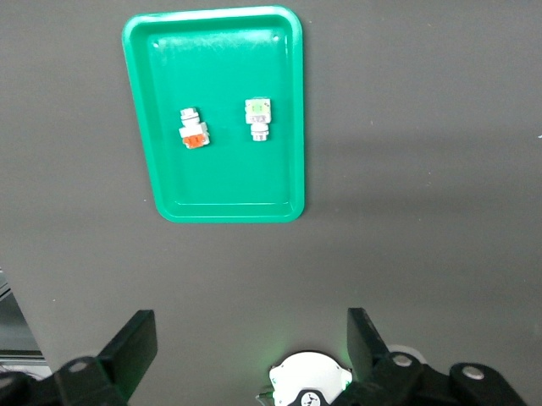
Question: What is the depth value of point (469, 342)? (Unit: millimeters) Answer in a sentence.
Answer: The distance between the lens and point (469, 342) is 688 millimeters.

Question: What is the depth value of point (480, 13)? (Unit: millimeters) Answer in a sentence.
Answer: The distance between the lens and point (480, 13) is 451 millimeters.

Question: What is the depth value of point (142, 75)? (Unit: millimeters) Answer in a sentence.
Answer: The distance between the lens and point (142, 75) is 508 millimeters.

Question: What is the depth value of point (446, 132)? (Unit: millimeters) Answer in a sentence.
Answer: The distance between the lens and point (446, 132) is 518 millimeters.

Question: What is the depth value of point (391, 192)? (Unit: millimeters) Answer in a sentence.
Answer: The distance between the lens and point (391, 192) is 568 millimeters.

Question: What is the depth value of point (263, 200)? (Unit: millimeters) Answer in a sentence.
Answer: The distance between the lens and point (263, 200) is 596 millimeters.

